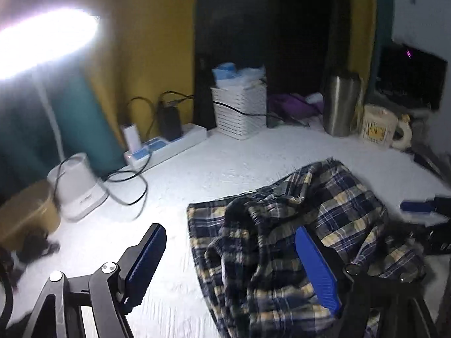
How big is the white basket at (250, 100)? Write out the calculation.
Actual span ≈ 11.8 cm
Edge pixels: (214, 114), (266, 110)
Span in the image = √((266 - 214)² + (114 - 110)²) = 52 px
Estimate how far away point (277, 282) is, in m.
0.168
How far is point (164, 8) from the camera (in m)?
0.254
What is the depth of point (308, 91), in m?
0.677
